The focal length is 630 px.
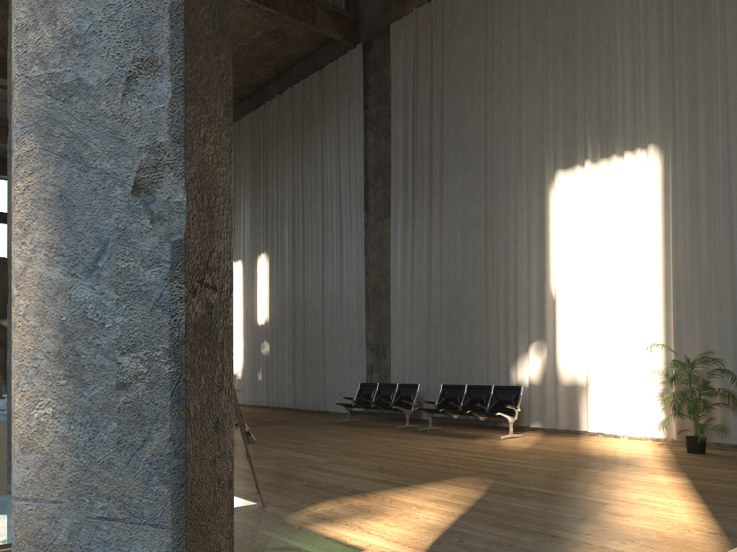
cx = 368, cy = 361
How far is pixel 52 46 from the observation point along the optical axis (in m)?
1.13

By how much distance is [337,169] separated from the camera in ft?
50.4

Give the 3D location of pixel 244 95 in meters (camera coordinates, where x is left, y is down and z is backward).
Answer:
(3.73, -7.99, -19.01)

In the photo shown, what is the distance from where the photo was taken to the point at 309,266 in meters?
16.2

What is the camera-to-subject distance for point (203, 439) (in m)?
1.22

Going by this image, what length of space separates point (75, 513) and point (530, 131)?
1130 centimetres

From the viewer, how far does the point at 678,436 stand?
9027 millimetres

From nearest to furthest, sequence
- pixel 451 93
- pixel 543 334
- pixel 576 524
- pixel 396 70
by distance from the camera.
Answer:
pixel 576 524 → pixel 543 334 → pixel 451 93 → pixel 396 70

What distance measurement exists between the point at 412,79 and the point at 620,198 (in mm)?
5689

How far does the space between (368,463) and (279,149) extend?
1229 centimetres

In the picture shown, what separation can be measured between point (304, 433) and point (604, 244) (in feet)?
19.2

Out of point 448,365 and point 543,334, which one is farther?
point 448,365

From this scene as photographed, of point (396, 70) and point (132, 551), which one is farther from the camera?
point (396, 70)

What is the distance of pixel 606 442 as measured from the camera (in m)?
9.45

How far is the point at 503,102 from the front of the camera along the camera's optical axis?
11.5 m

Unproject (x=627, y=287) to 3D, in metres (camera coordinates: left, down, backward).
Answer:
(-3.96, -1.14, -9.67)

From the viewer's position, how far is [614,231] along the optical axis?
32.3ft

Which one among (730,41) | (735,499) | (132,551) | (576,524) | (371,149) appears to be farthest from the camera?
(371,149)

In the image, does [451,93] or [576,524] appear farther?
[451,93]

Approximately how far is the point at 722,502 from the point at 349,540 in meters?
3.25

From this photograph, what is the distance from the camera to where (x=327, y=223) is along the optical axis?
51.4ft

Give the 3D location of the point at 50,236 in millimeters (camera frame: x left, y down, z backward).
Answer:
(568, -223, -1130)

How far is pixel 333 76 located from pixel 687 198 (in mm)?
9616
